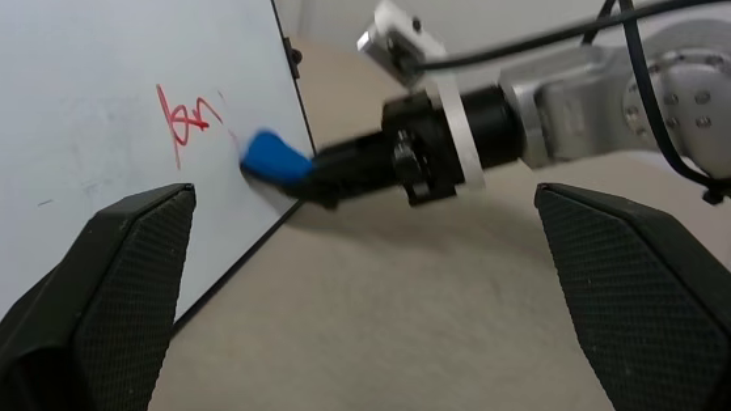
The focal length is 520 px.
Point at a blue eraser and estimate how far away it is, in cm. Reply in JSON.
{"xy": [269, 157], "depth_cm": 31.4}
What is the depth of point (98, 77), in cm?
22.3
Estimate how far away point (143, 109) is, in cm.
24.3
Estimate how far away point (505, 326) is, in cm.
29.2
